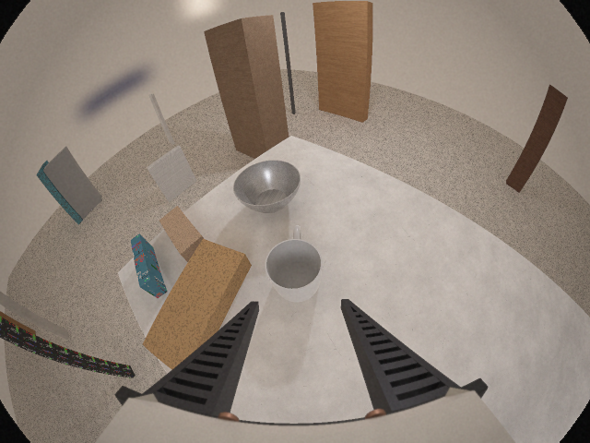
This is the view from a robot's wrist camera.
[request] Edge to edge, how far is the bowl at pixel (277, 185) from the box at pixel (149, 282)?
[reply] 0.205 meters
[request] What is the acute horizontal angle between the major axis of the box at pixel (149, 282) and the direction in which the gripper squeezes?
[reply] 52 deg
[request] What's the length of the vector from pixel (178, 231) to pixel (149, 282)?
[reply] 0.121 meters
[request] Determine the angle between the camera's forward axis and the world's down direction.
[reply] 39 deg
